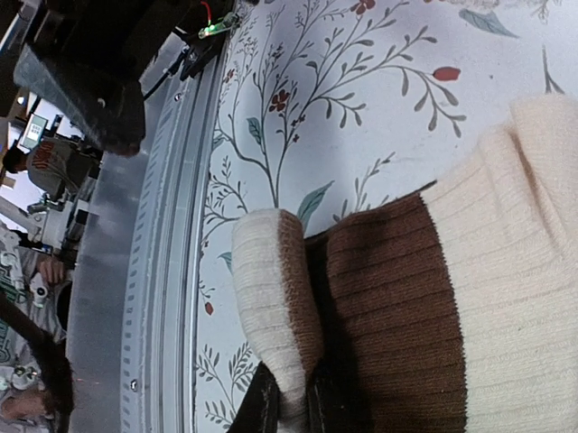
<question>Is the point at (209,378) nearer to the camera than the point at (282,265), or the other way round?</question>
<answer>point at (282,265)</answer>
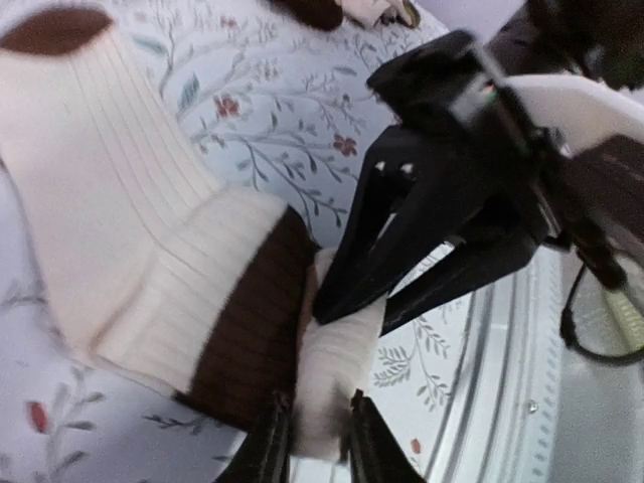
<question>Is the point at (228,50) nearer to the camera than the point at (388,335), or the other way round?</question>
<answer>point at (388,335)</answer>
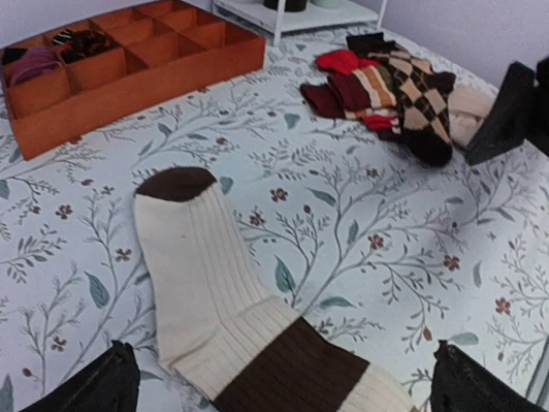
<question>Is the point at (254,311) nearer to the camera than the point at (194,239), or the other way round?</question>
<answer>point at (254,311)</answer>
